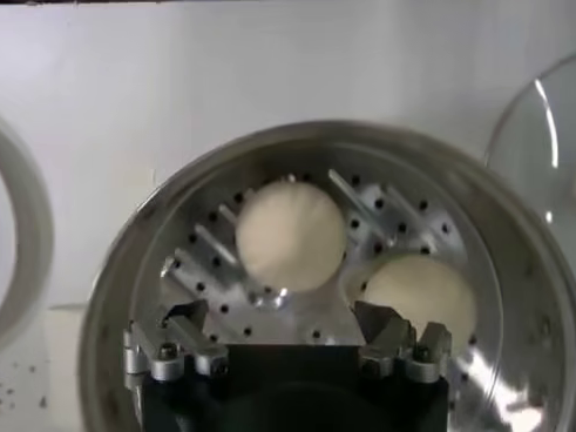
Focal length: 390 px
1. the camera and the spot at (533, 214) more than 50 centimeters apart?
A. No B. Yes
A. No
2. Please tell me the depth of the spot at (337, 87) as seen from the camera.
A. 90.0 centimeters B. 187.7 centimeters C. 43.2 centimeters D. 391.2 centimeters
C. 43.2 centimeters
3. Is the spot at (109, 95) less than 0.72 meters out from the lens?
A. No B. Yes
B. Yes
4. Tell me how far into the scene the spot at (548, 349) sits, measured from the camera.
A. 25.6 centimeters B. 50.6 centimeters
A. 25.6 centimeters
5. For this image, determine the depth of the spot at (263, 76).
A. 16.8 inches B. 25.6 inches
A. 16.8 inches
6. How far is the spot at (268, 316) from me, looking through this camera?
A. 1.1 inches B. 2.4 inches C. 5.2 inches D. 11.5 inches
D. 11.5 inches
